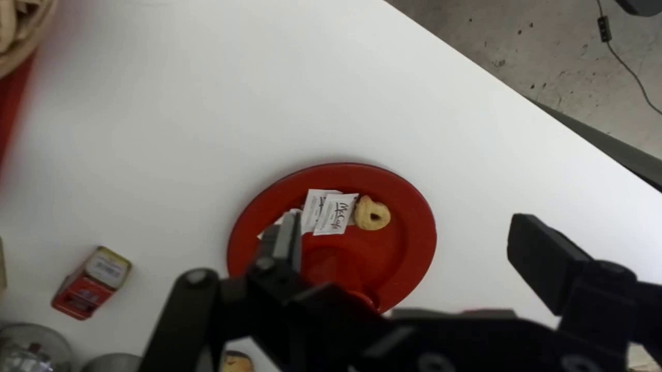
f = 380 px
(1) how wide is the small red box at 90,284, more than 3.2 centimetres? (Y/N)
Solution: Y.
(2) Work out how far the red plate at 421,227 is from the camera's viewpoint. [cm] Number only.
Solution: 47.6
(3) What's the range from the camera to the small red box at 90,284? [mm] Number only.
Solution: 414
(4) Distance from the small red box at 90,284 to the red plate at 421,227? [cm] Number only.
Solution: 38.4
